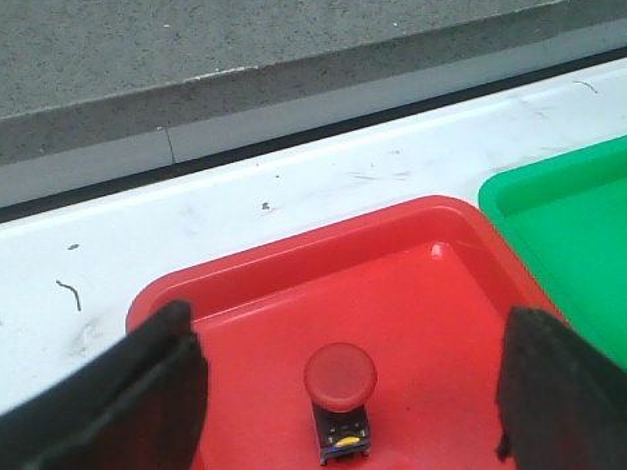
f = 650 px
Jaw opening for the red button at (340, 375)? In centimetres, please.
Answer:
3.7 cm
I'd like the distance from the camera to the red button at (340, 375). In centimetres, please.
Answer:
34.1 cm
